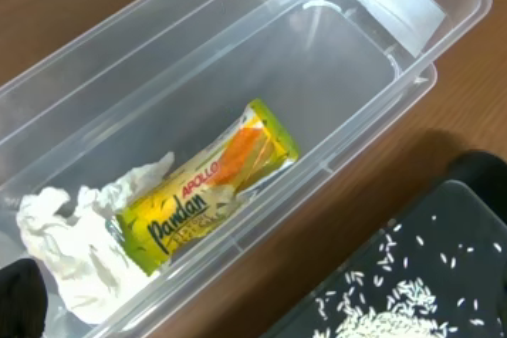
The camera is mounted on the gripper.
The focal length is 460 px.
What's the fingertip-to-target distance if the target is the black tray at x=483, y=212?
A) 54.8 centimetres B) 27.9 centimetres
B)

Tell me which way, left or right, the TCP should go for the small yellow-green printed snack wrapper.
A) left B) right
A)

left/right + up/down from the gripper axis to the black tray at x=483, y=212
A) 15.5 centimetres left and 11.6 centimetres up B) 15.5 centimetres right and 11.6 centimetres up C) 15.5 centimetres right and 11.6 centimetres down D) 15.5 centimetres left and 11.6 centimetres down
C)

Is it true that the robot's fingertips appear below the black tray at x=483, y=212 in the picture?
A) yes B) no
A)

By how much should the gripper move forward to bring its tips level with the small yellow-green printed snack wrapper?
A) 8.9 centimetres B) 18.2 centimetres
B)

